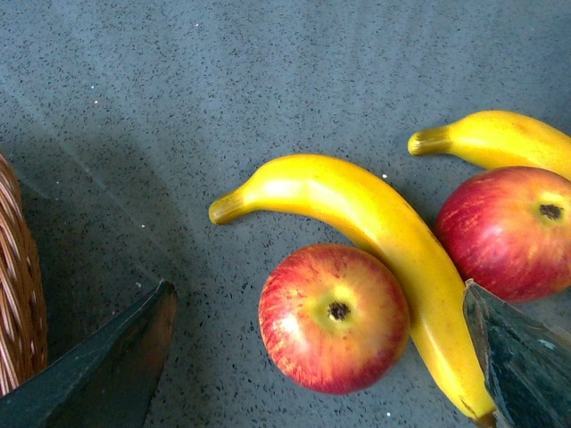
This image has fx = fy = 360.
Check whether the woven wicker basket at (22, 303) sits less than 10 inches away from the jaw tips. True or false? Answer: True.
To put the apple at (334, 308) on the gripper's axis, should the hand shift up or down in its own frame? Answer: Down.
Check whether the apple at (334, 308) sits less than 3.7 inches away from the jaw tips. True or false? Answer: True.
